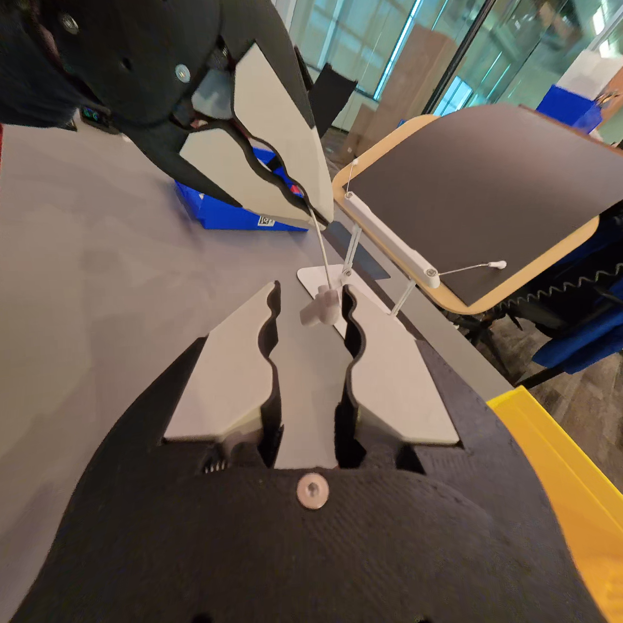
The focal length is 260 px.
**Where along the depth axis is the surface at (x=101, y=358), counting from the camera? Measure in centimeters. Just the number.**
28.9

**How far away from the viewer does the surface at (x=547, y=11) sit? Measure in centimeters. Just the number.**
322.7

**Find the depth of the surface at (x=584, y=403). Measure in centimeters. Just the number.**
207.2

